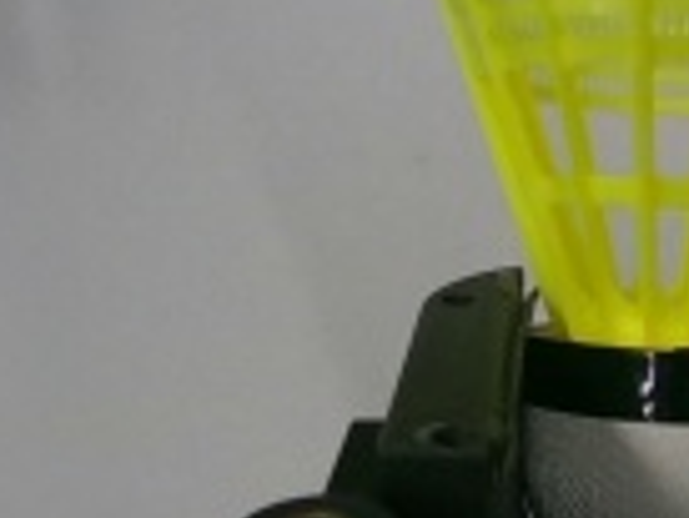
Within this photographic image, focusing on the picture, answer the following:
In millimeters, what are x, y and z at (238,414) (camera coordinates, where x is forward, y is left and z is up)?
(202, 18, -28)

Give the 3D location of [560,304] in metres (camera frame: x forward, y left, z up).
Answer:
(0.078, -0.016, -0.003)

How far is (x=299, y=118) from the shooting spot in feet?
0.738

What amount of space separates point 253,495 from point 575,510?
0.118 m

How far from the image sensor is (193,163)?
0.229 meters

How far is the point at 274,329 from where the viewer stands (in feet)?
0.680

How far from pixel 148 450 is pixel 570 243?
14.4 cm

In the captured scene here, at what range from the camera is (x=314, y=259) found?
0.210 meters

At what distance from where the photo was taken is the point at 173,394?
0.209 meters

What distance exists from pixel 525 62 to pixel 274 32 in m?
0.168

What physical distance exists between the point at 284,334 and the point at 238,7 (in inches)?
3.05

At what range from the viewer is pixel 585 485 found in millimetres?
83

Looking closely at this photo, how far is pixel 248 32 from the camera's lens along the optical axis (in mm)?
239

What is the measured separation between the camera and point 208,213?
0.732ft

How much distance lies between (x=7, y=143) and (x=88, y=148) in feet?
0.064

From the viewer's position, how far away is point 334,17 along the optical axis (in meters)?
0.233

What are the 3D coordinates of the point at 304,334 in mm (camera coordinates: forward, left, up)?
(204, 6, -14)
